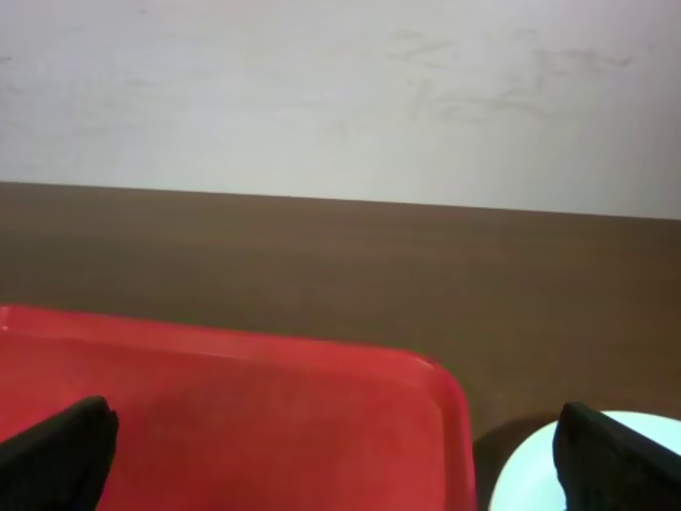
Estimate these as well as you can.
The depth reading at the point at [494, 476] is 27 centimeters.
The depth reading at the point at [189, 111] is 57 centimeters.
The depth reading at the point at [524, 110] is 53 centimeters.
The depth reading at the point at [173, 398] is 31 centimeters.
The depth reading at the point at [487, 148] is 56 centimeters.
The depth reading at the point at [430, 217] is 56 centimeters.
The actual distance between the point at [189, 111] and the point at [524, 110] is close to 40 centimeters.
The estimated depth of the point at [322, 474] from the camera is 26 centimeters.
